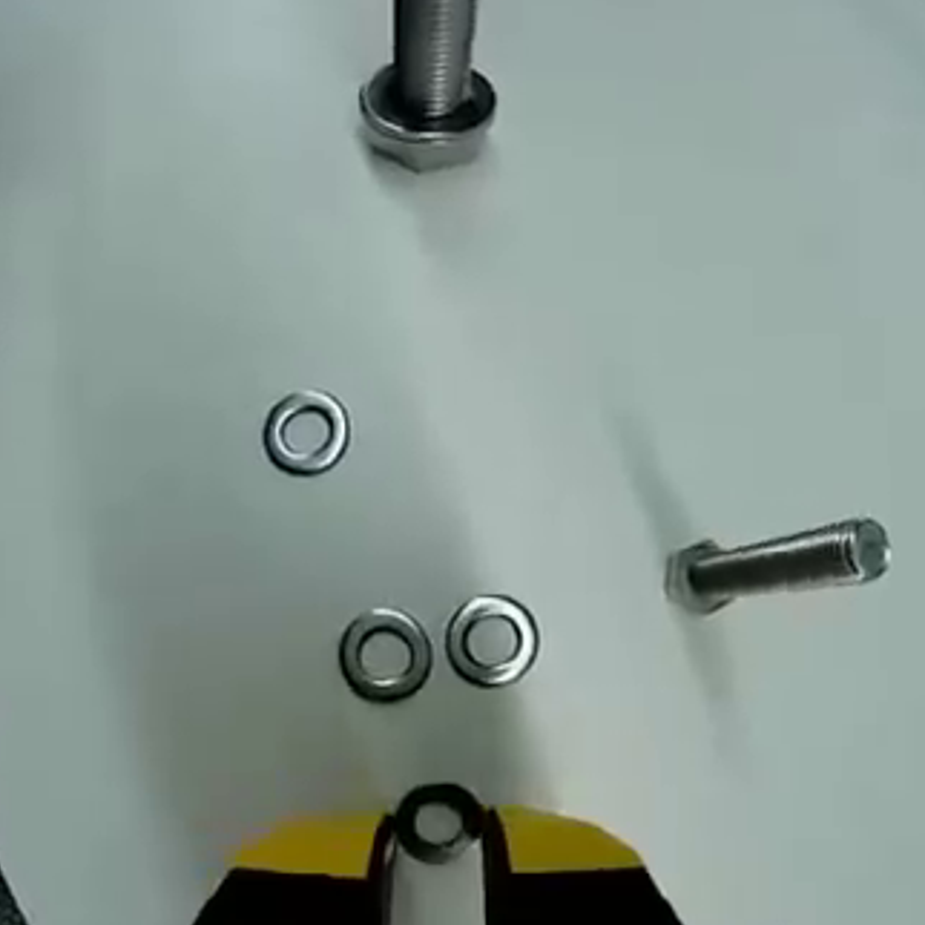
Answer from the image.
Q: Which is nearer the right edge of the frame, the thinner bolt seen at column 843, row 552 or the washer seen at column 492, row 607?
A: the thinner bolt
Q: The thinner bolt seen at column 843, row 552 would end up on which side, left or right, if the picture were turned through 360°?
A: right
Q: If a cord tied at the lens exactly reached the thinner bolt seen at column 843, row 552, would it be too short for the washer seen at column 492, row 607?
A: yes
